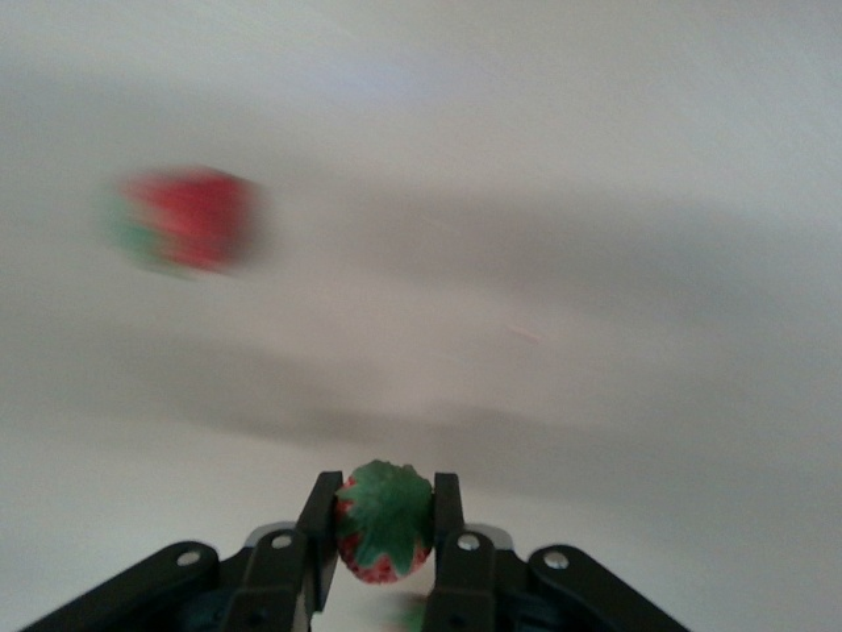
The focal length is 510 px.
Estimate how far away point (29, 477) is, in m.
0.221
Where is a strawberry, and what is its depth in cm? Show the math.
Pixel: (384, 503)
Endpoints: (384, 462), (384, 582)
Size in pixels = 582 - 462 = 120 px
True size: about 3.0 cm
Depth = focal length * true size / size in pixels = 510 * 3.0 / 120 = 12.8 cm
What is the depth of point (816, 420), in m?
0.202
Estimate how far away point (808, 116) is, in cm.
16.1
